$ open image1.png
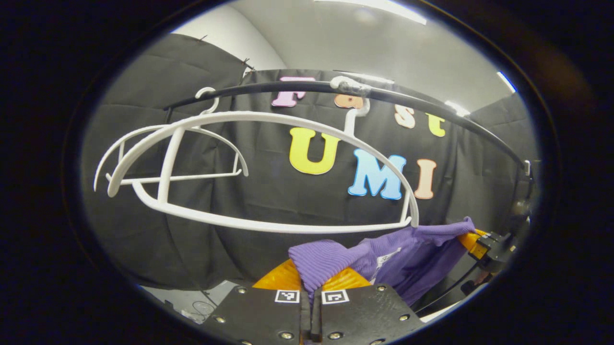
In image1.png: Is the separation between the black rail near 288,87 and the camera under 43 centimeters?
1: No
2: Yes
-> 2
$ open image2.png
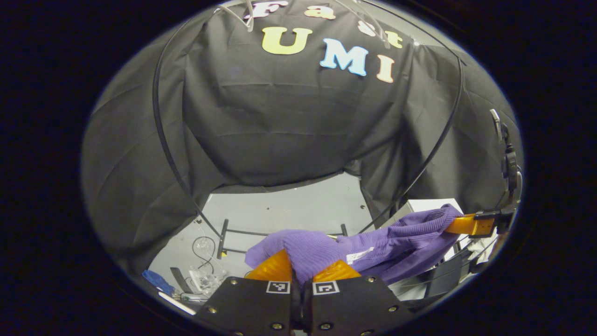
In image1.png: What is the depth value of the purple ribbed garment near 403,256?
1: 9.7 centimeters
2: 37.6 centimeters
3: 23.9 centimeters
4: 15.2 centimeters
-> 4
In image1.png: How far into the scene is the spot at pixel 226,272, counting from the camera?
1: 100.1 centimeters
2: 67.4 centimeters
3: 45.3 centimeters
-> 1
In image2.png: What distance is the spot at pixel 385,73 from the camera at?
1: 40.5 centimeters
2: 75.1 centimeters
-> 2
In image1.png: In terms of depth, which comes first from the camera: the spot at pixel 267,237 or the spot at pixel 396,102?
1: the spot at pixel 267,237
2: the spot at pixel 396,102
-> 2
